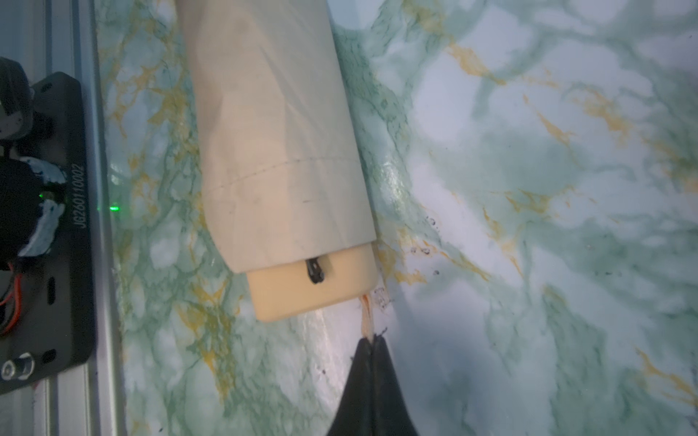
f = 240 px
Along the camera's viewing axis, the beige sleeve at <272, 132> is 11 centimeters out.
Along the camera's viewing axis, point <152, 150> is 16 centimeters out.
Along the camera's viewing axis, point <390, 275> is 12 centimeters out.
